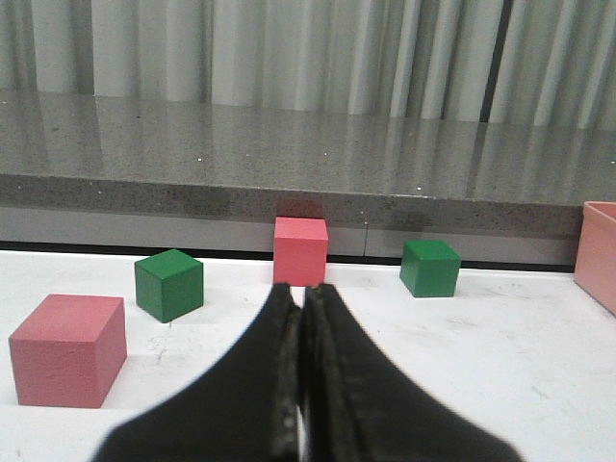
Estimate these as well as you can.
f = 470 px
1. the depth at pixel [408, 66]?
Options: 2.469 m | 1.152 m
1.152 m
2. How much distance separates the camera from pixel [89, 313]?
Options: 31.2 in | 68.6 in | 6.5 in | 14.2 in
14.2 in
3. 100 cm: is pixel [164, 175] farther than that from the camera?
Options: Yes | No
No
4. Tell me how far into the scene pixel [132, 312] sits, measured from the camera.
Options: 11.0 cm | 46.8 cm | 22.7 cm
46.8 cm
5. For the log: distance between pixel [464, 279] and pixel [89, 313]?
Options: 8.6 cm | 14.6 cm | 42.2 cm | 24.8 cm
42.2 cm
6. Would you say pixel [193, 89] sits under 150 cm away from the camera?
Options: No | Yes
Yes
